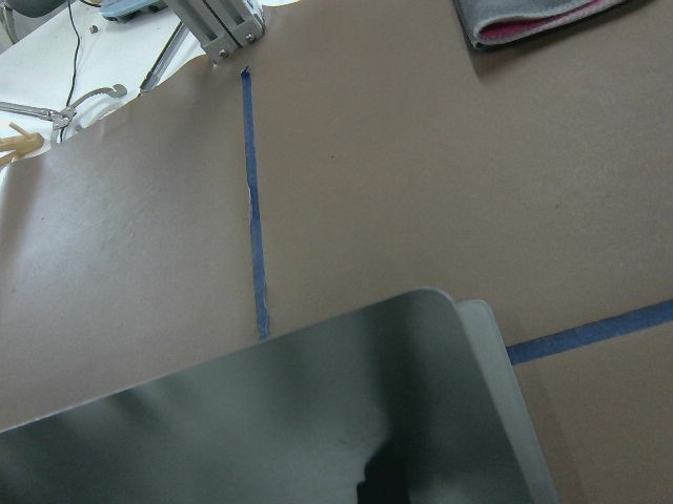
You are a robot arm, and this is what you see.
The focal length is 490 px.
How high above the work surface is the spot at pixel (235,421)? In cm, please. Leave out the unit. 10.7
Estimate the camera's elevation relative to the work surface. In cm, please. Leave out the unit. 26.5
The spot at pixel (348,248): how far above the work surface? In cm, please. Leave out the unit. 0.0
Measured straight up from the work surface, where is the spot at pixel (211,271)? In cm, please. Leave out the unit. 0.0
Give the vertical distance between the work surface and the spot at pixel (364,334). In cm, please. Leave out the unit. 11.3
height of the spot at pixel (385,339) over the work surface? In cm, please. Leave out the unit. 11.1
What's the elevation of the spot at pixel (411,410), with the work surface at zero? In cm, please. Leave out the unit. 10.1
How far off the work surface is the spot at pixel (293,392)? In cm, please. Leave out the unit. 10.8
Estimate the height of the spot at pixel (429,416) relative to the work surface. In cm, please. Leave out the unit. 10.0
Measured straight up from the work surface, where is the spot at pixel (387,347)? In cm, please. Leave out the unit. 11.0
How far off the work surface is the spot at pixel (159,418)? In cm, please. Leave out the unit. 11.0
